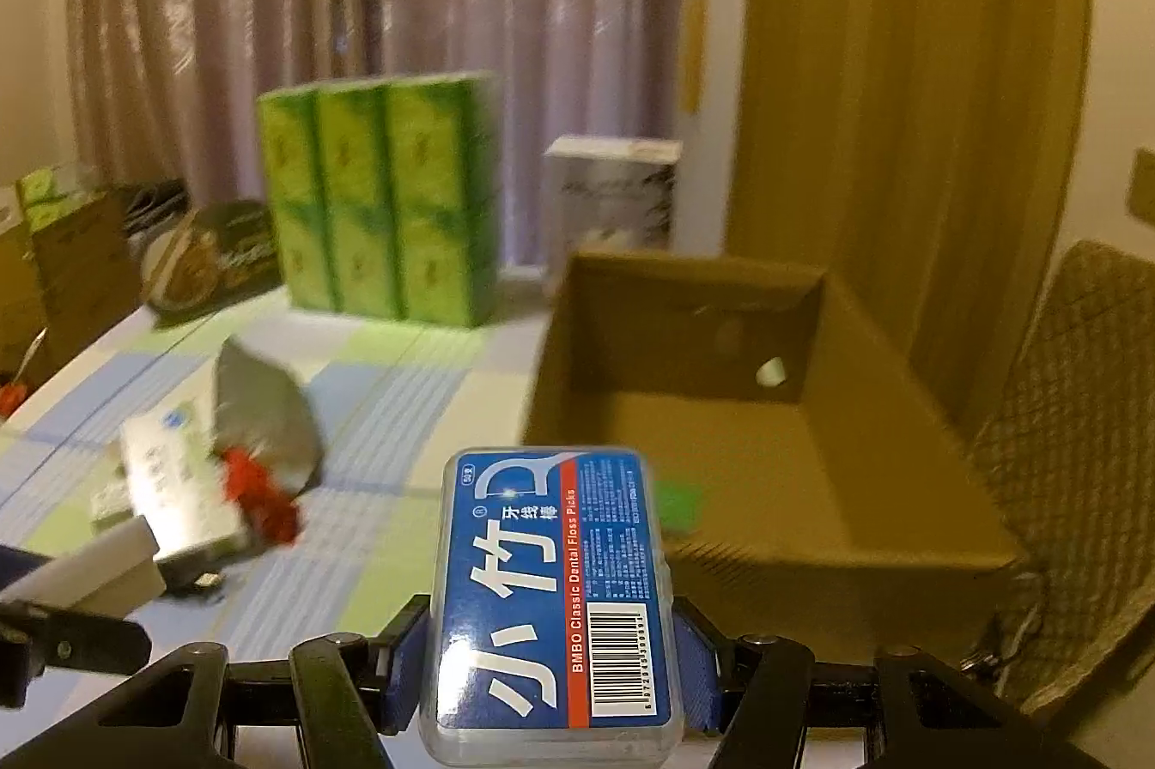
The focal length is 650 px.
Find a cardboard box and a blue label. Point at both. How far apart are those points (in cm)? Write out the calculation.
Cardboard box: at (849, 530), depth: about 40.9 cm
Blue label: at (549, 608), depth: about 12.6 cm
Difference across the image: about 20.9 cm
Depth difference = 40.9 - 12.6 = 28.3 cm
Total distance = sqrt(difference across the image^2 + depth difference^2) = sqrt(20.9^2 + 28.3^2) = 35.2 cm
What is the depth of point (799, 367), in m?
0.521
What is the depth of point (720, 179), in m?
0.779
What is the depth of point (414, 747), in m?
0.280
